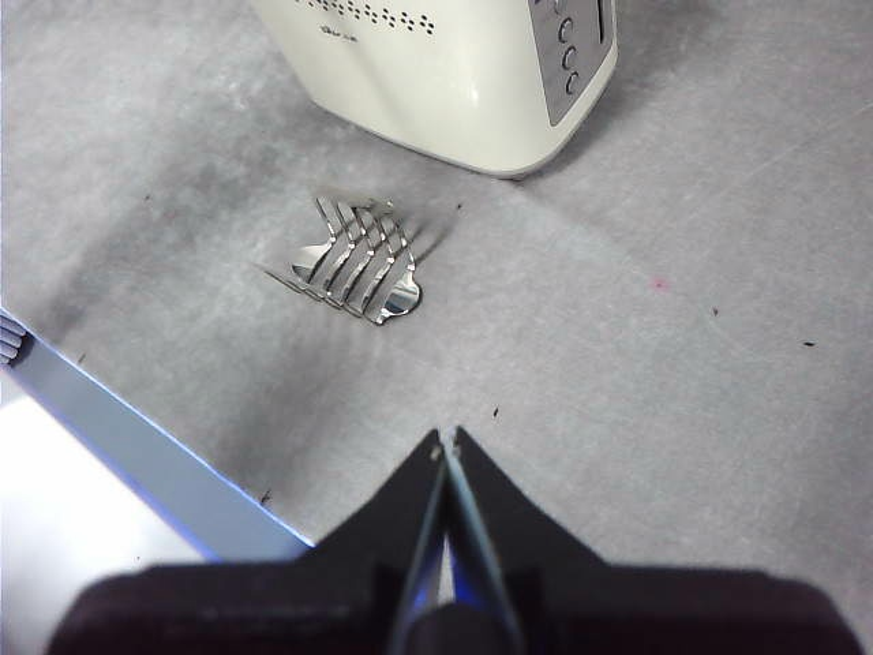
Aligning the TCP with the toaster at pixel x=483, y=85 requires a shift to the right.
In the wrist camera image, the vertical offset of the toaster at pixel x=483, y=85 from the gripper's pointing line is 2.9 inches up.
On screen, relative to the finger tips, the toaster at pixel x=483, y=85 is higher.
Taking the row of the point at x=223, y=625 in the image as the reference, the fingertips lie above it.
